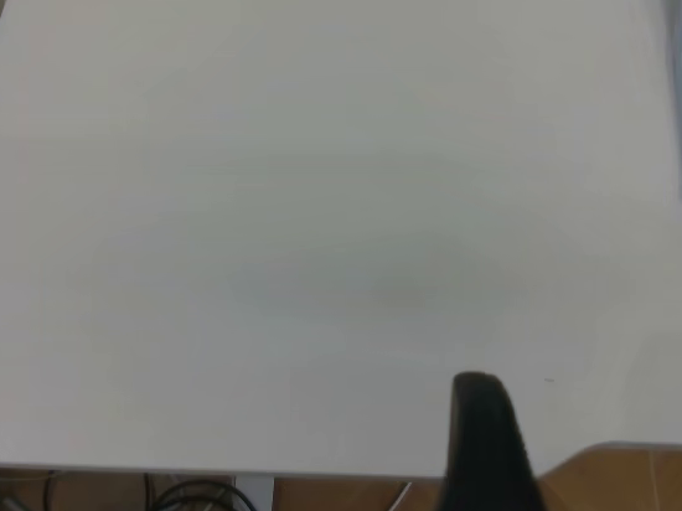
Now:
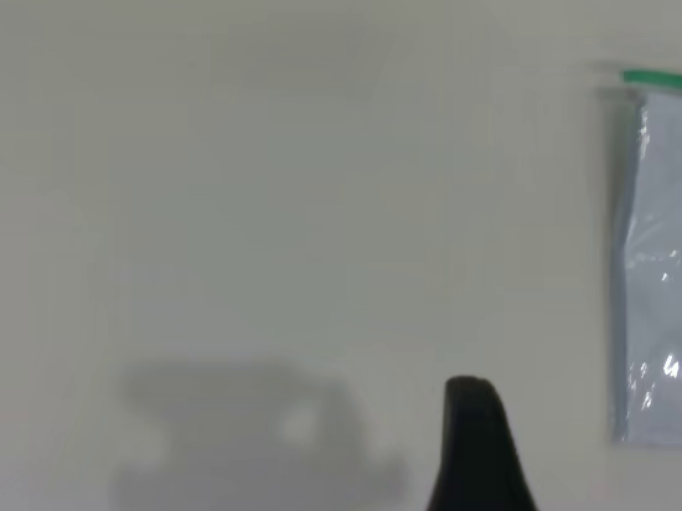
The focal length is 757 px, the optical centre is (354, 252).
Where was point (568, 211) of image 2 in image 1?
[632, 32]
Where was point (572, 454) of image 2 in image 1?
[648, 202]
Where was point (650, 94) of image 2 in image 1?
out of view
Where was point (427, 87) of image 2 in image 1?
out of view
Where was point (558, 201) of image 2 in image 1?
[623, 25]
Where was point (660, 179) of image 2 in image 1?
out of view
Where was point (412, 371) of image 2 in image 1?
[503, 141]
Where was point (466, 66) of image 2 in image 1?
out of view
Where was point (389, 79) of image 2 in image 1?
out of view
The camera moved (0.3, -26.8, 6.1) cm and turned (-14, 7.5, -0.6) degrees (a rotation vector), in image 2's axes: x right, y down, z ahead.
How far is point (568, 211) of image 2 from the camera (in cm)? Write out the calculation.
In image 1: (632, 32)
Lens distortion: small
With the camera's turn undone = (632, 32) rotated by (14, -7.5, 0.6) degrees = (550, -172)
Disparity in y = -172 - 211 = -383 px
Pixels from centre = -172 - 252 = -424 px
Depth = (focal length · move down - pixels from centre · move ahead) / disparity = (757 · (-26.8) - (-424) · 6.1) / (-383) = (-20287.6 - (-2586.4)) / (-383) = -17701.2 / (-383) = 46.2 cm
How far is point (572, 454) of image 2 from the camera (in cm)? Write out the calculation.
In image 1: (648, 202)
Lens distortion: small
With the camera's turn undone = (648, 202) rotated by (14, -7.5, 0.6) degrees = (551, 18)
Disparity in y = 18 - 454 = -436 px
Pixels from centre = 18 - 252 = -234 px
Depth = (focal length · move down - pixels from centre · move ahead) / disparity = (757 · (-26.8) - (-234) · 6.1) / (-436) = (-20287.6 - (-1427.4)) / (-436) = -18860.2 / (-436) = 43.3 cm
